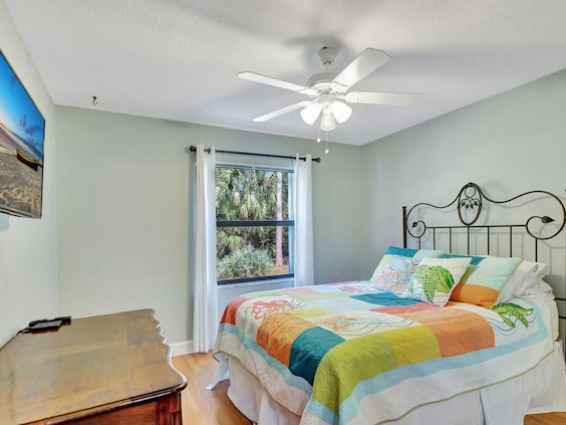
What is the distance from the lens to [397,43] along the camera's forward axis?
6.42 ft

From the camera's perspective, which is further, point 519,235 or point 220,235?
point 220,235

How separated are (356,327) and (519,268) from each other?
4.67ft

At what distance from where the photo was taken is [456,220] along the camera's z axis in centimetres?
312

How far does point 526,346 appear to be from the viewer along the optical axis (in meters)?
1.96

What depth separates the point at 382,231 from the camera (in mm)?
4018

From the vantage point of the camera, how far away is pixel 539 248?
2457mm

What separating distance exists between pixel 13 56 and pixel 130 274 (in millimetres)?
1988

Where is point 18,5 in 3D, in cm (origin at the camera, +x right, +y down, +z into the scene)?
(-130, -102, 166)

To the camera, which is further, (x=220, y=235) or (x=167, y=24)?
(x=220, y=235)

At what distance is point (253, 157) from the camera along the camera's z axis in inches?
146

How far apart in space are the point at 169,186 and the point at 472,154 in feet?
9.70

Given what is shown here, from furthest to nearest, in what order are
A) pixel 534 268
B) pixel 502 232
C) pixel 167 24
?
1. pixel 502 232
2. pixel 534 268
3. pixel 167 24

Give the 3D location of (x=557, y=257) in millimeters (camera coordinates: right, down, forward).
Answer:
(2047, 336, 2343)

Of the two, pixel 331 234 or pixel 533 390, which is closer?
pixel 533 390

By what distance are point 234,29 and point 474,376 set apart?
2.33m

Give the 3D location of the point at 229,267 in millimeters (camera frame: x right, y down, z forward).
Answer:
(-602, 624, 3710)

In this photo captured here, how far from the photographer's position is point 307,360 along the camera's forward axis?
1.56 m

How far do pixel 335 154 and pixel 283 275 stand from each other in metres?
1.71

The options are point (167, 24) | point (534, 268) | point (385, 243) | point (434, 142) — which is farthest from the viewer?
point (385, 243)

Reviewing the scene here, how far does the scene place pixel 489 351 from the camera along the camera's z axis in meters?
1.82

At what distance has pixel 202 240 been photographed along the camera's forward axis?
3298mm

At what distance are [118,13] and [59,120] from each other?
5.51ft
